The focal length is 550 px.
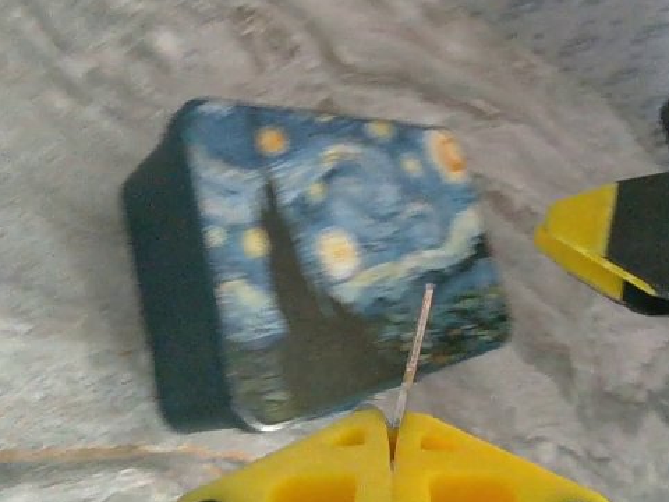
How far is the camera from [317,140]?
24.8cm

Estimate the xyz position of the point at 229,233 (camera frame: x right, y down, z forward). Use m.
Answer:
(-0.039, -0.007, 0.208)

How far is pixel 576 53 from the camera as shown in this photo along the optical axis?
628 mm

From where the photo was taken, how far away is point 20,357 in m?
0.22

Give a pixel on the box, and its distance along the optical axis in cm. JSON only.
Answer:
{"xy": [337, 254], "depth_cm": 23.7}

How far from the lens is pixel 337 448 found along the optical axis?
0.257ft

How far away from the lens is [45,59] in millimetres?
264

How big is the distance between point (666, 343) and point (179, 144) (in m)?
0.61

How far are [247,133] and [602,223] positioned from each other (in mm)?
164

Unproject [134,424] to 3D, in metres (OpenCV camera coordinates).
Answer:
(-0.084, 0.074, 0.241)

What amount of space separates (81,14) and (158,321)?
0.531 feet

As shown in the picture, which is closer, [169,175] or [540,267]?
[169,175]

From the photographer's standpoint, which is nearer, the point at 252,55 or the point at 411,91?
the point at 252,55

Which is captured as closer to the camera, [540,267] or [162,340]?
[162,340]

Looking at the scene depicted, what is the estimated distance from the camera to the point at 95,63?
0.914 feet

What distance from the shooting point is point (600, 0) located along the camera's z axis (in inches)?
21.49

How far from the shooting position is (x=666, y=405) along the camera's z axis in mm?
555

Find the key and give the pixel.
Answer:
(416, 349)

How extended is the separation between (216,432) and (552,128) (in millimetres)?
483
